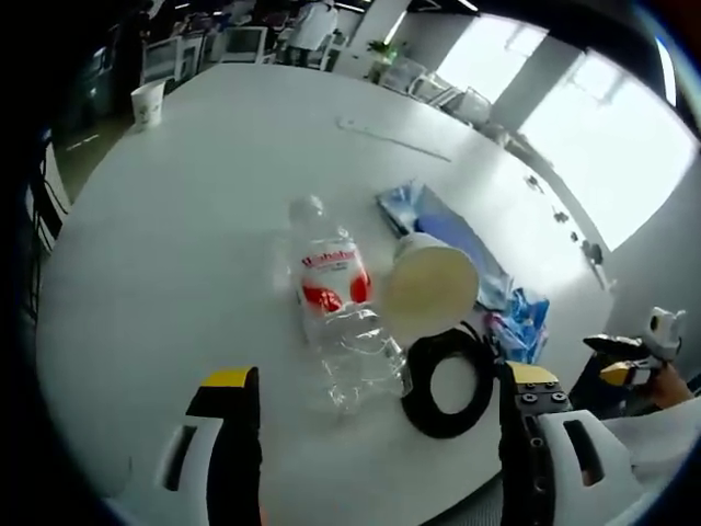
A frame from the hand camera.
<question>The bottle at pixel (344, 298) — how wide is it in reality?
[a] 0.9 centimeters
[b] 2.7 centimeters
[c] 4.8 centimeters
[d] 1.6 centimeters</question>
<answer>c</answer>
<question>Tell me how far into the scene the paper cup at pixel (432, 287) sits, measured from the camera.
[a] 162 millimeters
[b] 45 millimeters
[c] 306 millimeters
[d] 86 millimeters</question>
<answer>a</answer>
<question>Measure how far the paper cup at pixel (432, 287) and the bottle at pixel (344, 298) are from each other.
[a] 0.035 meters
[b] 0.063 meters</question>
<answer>b</answer>
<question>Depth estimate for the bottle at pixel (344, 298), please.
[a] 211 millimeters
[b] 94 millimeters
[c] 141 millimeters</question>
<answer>c</answer>
